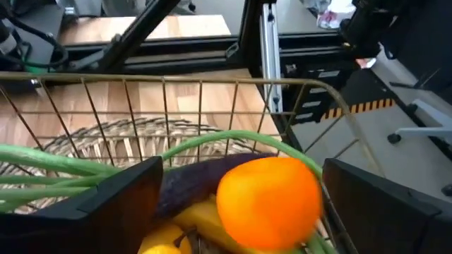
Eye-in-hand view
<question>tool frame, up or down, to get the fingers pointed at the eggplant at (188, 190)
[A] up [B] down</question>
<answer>[B] down</answer>
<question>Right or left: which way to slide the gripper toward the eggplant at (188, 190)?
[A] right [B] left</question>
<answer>[B] left</answer>
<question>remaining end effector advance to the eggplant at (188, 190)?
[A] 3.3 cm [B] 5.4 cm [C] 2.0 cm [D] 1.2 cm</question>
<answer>[B] 5.4 cm</answer>
